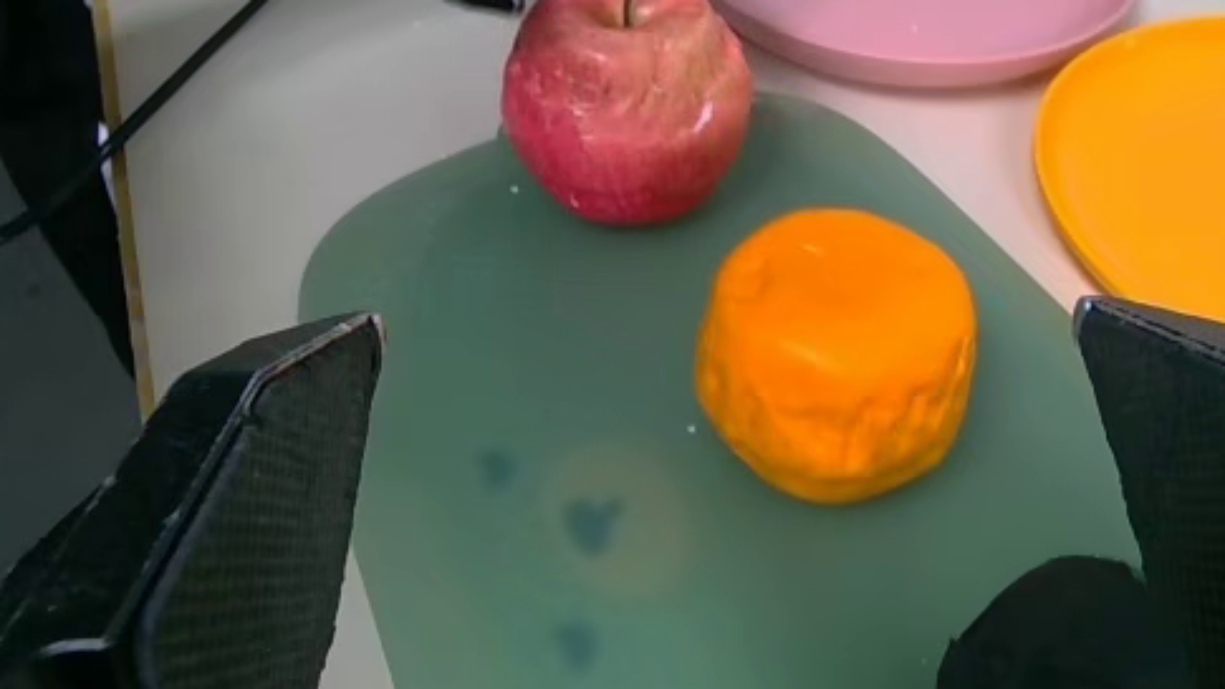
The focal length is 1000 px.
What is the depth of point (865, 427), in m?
0.226
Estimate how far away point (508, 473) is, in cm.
27.3
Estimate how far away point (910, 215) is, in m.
0.334
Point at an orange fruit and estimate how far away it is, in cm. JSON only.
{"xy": [837, 339], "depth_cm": 22.8}
